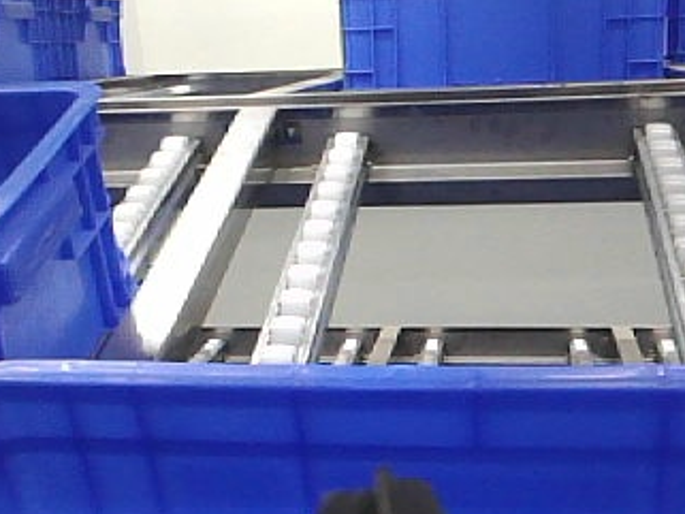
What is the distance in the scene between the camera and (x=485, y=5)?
1.41m

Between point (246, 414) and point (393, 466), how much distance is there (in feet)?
0.20

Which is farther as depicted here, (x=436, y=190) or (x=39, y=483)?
(x=436, y=190)

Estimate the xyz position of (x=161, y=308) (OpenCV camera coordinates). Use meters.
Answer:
(-0.129, 0.037, 0.749)

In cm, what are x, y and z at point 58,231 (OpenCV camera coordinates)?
(-17.1, -1.5, 63.8)

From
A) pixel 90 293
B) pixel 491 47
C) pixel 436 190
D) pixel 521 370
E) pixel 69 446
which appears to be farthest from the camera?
pixel 491 47

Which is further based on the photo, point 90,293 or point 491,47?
point 491,47

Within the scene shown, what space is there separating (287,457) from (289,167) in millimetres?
687

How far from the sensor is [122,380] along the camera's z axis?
41.7cm

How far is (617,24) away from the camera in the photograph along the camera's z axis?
4.550 feet

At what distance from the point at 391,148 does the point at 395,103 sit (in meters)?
0.05

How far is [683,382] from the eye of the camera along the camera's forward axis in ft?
1.27

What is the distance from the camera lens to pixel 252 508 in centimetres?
43.9

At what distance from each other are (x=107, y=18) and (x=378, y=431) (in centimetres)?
176.8

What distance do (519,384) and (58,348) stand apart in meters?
0.35

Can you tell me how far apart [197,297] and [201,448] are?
1.201ft

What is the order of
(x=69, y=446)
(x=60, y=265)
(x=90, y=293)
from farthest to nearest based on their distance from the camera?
(x=90, y=293), (x=60, y=265), (x=69, y=446)

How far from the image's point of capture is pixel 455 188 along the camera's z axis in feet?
3.52

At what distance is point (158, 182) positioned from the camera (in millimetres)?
983

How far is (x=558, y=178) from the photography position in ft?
3.45

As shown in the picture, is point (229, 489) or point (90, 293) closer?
point (229, 489)

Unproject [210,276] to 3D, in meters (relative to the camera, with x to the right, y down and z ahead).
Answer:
(-0.104, 0.015, 0.824)

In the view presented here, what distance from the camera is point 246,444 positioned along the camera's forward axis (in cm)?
42.2
